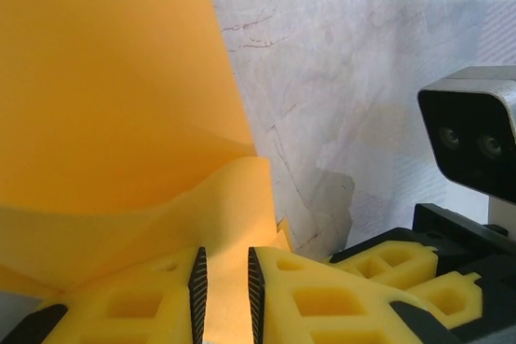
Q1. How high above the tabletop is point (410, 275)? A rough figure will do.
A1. 3 cm.

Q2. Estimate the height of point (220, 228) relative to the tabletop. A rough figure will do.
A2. 0 cm.

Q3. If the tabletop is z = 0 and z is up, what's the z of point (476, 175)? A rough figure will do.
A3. 4 cm.

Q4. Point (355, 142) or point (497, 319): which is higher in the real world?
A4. Point (497, 319).

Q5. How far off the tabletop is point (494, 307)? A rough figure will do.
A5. 6 cm.

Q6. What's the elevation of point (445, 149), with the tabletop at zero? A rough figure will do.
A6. 3 cm.

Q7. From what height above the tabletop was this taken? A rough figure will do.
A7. 6 cm.

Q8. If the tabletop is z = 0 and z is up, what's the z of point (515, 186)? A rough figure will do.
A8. 5 cm.

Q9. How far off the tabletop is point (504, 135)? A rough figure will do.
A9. 5 cm.

